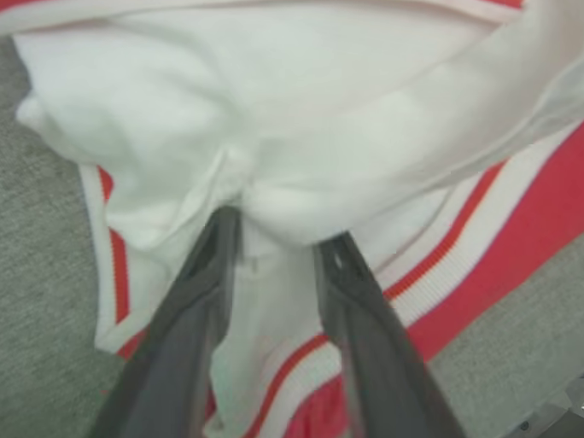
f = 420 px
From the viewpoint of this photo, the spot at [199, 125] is 9.3 cm away.
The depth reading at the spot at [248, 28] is 9.5 cm.
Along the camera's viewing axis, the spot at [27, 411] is 9.8 cm out.
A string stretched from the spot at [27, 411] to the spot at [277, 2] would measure 11.6 cm.
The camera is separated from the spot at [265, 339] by 10.6 cm.
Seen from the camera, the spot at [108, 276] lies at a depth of 9.8 cm.
